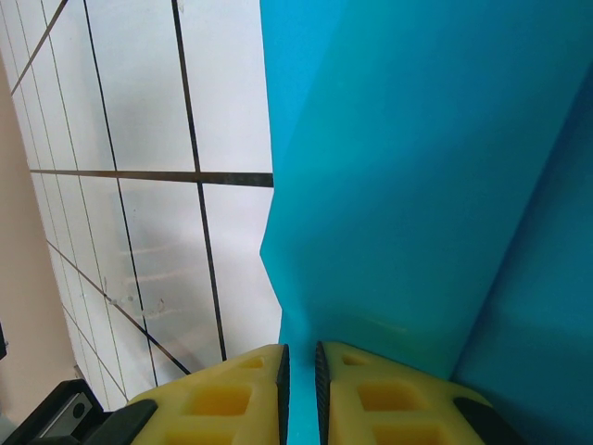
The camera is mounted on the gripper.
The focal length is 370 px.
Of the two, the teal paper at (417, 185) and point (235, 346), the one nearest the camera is the teal paper at (417, 185).
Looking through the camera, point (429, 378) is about 69 mm away.
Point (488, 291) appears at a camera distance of 61 mm.
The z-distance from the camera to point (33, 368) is 568 mm.
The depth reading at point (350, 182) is 76 mm.
